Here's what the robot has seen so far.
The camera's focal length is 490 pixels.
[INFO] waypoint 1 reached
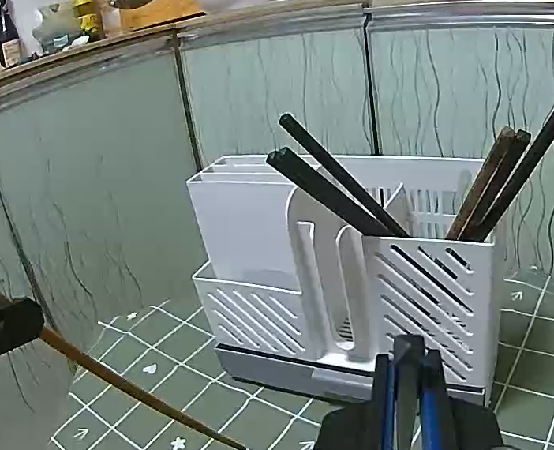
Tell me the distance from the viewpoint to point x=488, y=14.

Roughly 55.9 centimeters.

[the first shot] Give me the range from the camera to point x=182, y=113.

Roughly 102.8 centimeters.

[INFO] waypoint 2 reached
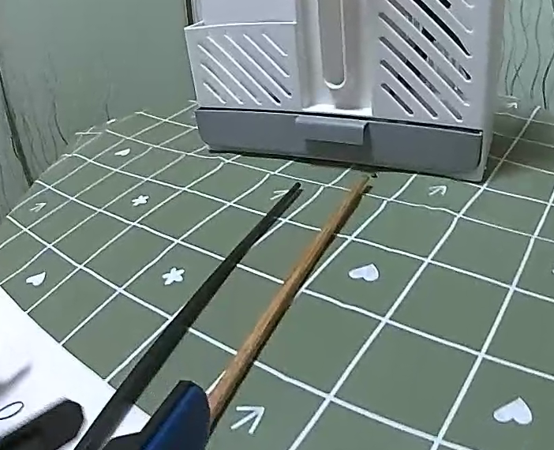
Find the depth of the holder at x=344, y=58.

Roughly 32.3 centimeters.

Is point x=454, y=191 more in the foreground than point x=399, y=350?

Nope.

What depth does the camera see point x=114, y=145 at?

Roughly 46.9 centimeters.

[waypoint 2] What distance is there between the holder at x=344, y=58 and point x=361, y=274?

Roughly 15.9 centimeters.

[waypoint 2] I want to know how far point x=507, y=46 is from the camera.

Roughly 61.5 centimeters.

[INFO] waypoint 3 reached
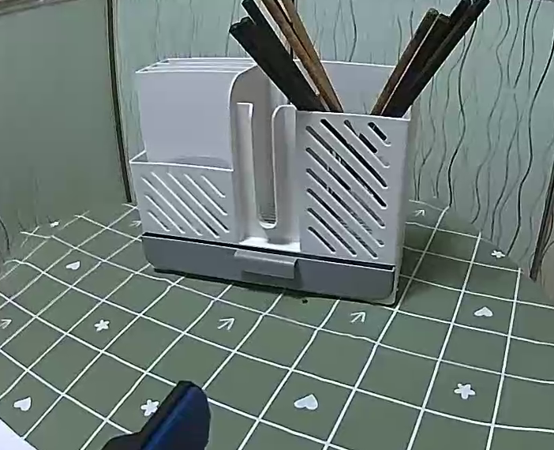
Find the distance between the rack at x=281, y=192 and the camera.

Roughly 38.6 centimeters.

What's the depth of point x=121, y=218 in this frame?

Roughly 56.3 centimeters.

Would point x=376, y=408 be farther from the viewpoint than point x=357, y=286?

Nope.

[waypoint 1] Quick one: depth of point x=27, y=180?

Roughly 77.6 centimeters.

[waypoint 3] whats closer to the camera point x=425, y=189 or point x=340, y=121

Point x=340, y=121.

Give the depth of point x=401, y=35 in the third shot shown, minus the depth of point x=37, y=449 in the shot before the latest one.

53.9 centimeters.

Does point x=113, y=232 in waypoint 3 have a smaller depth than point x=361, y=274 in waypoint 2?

Nope.

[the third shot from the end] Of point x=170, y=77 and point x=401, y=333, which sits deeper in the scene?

Point x=170, y=77.

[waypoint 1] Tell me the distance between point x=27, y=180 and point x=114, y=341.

Roughly 41.6 centimeters.

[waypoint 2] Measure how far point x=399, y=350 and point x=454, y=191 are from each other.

Roughly 14.7 centimeters.

